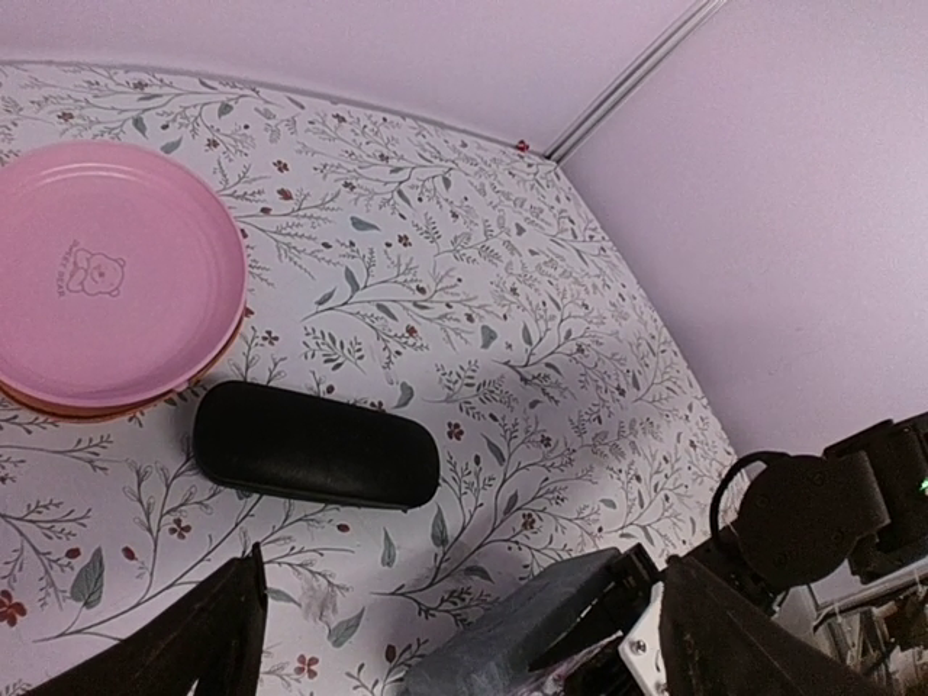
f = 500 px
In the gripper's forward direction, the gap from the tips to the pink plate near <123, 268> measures 19.4cm.
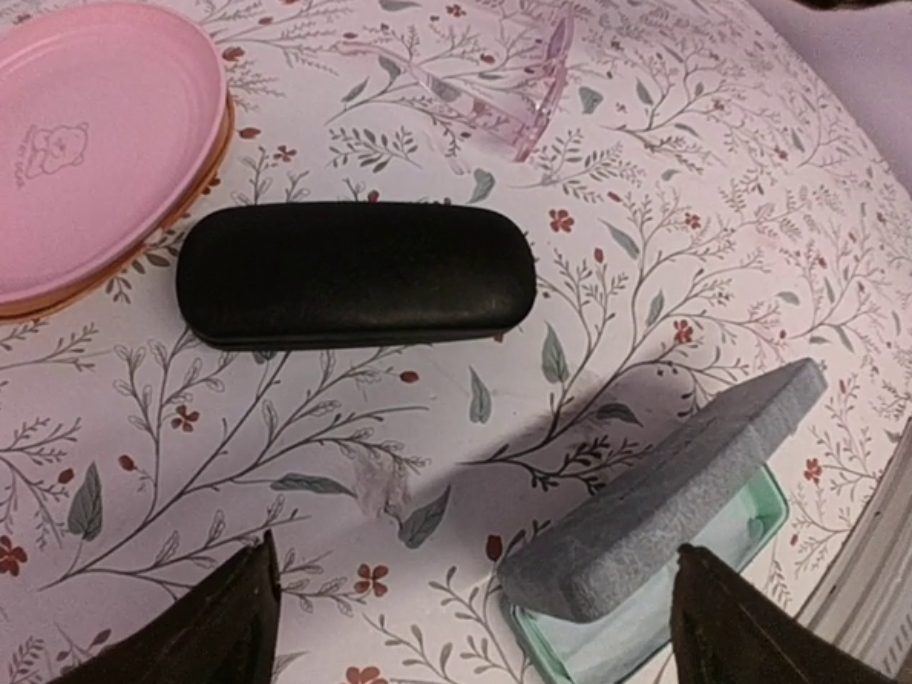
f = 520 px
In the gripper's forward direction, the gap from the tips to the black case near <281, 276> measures 12.5cm.
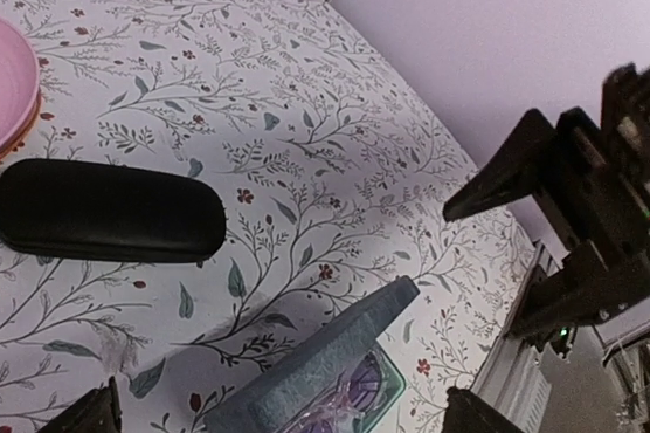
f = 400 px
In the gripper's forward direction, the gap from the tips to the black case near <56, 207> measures 13.4cm.
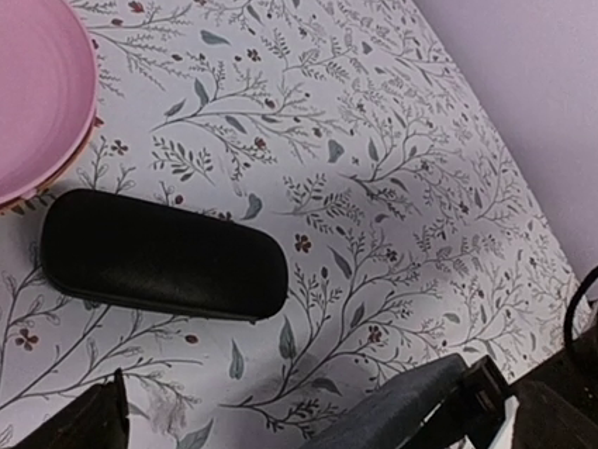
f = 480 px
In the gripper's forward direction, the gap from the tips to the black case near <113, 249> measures 14.0cm.
